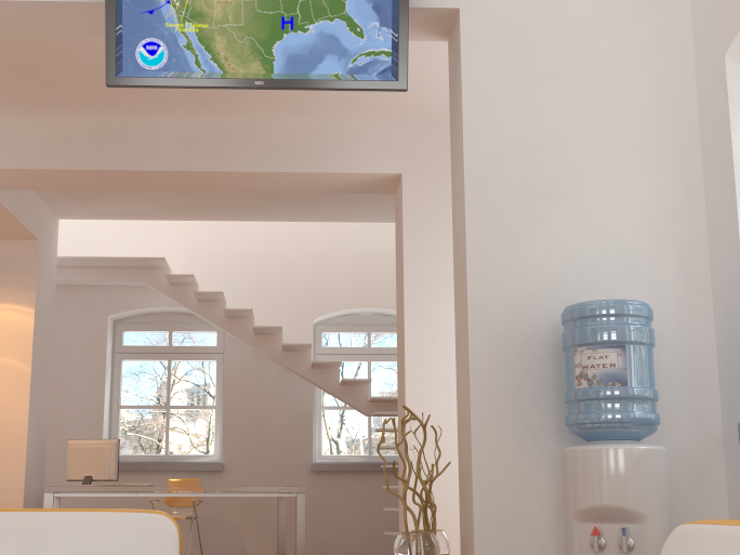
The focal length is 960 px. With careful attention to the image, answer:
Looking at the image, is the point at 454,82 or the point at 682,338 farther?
the point at 454,82

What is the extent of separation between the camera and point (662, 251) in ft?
14.7

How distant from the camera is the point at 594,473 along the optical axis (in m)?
3.82

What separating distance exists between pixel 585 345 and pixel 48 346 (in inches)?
256

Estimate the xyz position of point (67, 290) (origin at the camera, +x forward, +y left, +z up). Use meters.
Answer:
(10.60, 3.39, -0.14)

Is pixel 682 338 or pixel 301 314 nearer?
pixel 682 338

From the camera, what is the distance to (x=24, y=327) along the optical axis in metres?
8.59

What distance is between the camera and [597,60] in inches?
183

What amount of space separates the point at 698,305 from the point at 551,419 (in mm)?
866

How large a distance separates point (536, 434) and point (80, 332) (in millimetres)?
7412

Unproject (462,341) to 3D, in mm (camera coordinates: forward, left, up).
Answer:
(4466, -427, -297)

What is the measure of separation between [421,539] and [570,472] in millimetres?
699

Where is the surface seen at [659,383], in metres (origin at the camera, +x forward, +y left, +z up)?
(4.34, -1.29, -0.47)

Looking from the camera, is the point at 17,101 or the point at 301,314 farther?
the point at 301,314

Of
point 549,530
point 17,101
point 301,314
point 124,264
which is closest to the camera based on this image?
point 549,530

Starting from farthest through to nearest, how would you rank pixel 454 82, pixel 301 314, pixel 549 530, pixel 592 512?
pixel 301 314
pixel 454 82
pixel 549 530
pixel 592 512

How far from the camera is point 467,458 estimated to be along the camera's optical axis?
429 cm

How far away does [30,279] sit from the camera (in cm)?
868

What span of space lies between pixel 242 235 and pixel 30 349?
3.08 metres

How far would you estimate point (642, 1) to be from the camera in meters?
4.74

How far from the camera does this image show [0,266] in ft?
28.5

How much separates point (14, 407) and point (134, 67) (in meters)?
5.02

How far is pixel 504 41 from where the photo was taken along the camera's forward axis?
183 inches
